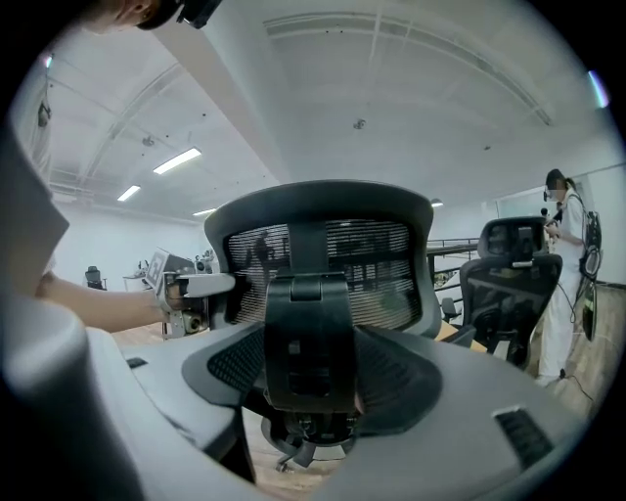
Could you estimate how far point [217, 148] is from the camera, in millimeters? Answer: It's roughly 2582 millimeters from the lens.
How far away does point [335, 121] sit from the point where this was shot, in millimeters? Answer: I'd estimate 2181 millimeters.
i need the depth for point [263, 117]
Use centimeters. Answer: Roughly 96.9 centimeters.
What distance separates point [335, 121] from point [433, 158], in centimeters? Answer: 314.4 centimeters
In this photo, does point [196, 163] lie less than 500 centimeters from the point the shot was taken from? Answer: Yes.
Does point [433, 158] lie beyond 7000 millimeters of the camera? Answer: No.
